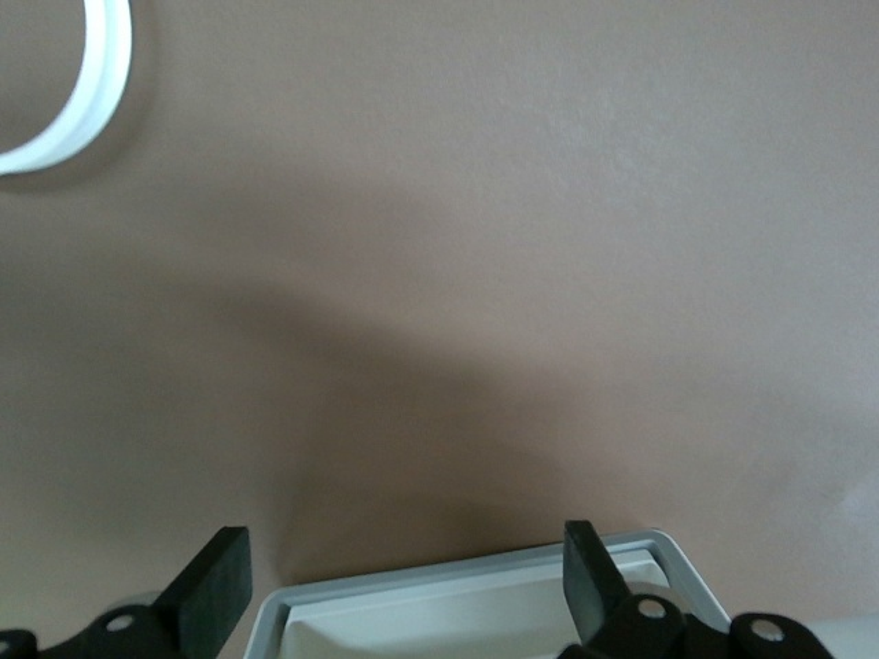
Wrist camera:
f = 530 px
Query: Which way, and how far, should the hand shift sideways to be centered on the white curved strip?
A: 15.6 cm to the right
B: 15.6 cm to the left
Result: B
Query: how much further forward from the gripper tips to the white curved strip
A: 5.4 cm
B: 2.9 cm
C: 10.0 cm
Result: C
